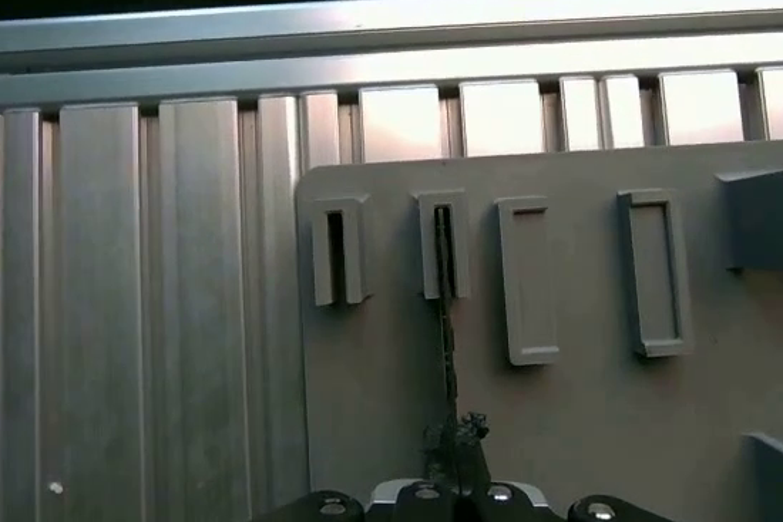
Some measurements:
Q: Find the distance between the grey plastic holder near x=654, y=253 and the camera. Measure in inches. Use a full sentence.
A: In camera coordinates, the grey plastic holder near x=654, y=253 has a depth of 7.9 in.
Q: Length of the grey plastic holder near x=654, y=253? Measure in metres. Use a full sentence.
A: The object referred to as the grey plastic holder near x=654, y=253 is roughly 0.058 m long.
